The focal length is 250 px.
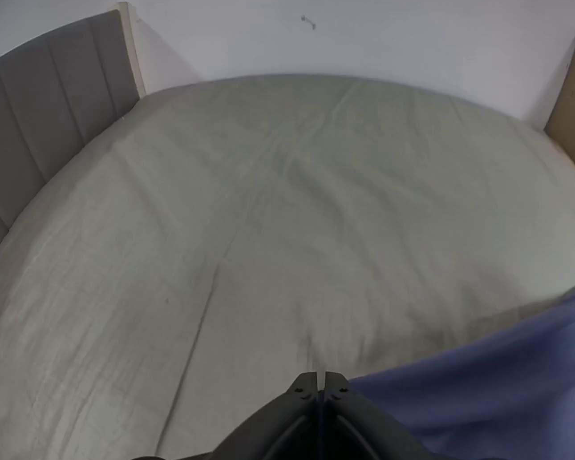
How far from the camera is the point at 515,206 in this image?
0.253 m

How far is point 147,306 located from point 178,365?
0.062 metres

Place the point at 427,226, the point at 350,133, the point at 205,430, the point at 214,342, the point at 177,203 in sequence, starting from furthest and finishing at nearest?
the point at 350,133 > the point at 177,203 > the point at 427,226 > the point at 214,342 > the point at 205,430

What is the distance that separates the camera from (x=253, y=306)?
184 millimetres

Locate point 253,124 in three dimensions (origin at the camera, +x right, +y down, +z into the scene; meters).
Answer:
(-0.060, -0.179, 0.409)

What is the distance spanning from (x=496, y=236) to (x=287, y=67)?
0.750 metres

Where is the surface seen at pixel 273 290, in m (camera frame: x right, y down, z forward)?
(-0.012, 0.047, 0.192)

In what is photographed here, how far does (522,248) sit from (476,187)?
0.354 ft

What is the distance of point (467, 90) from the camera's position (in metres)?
0.619

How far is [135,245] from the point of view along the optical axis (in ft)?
0.781

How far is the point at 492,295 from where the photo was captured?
171 mm

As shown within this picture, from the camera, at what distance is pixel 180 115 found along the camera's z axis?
49.9cm

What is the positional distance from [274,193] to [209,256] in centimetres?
9.9

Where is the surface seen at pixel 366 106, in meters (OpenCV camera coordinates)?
(0.152, -0.260, 0.467)

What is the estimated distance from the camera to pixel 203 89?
644 millimetres

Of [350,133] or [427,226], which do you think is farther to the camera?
[350,133]

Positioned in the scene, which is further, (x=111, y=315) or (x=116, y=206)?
(x=116, y=206)

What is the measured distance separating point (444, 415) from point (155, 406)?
0.196 m

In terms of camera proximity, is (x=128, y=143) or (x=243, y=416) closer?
(x=243, y=416)

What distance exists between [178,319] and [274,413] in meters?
0.138

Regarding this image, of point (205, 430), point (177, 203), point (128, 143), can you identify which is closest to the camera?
point (205, 430)

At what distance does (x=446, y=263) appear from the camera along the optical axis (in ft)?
0.651

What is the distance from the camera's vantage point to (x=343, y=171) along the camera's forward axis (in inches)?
11.66
